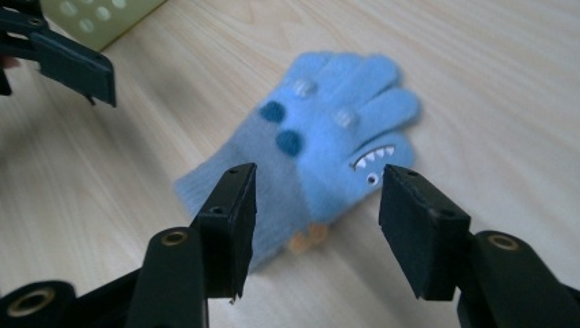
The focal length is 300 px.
<question>For my depth test, please say which of the surface at column 486, row 126 and the surface at column 416, row 186 is the farther object. Reply in plain English.</question>
<answer>The farther one is the surface at column 486, row 126.</answer>
<question>Depth-wise, how much farther is the surface at column 218, row 34 than the surface at column 542, row 114? Reply in plain English.</question>
<answer>7.6 centimeters more distance.</answer>
<question>depth from camera for the surface at column 480, row 75
Reply in plain English.</question>
<answer>Estimated at 16.2 centimeters.</answer>
<question>Estimate the distance between the camera and the surface at column 159, row 228. Reply in plain English.</question>
<answer>Roughly 17.5 centimeters.</answer>
<question>camera to the surface at column 550, row 145 distance pls
Reply in plain English.</question>
<answer>Estimated at 14.1 centimeters.</answer>
